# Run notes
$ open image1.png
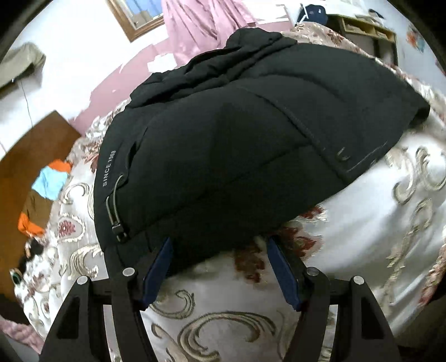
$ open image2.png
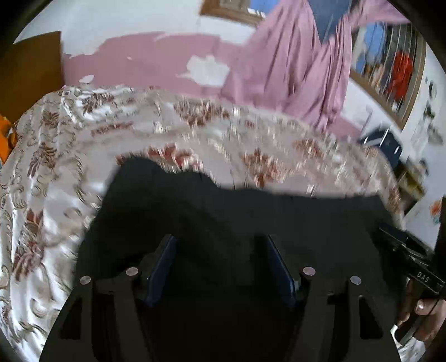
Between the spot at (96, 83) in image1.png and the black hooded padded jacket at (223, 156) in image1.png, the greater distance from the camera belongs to the spot at (96, 83) in image1.png.
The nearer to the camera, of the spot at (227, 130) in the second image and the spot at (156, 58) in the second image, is the spot at (227, 130) in the second image.
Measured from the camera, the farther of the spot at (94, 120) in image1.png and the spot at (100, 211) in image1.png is the spot at (94, 120) in image1.png.
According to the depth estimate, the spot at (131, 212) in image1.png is 13.0 centimetres from the camera.
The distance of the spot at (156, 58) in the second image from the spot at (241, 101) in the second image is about 52.4 centimetres.
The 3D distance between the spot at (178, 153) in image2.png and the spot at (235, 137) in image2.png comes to 26.2 centimetres.
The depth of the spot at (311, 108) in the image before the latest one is 11.1 centimetres.
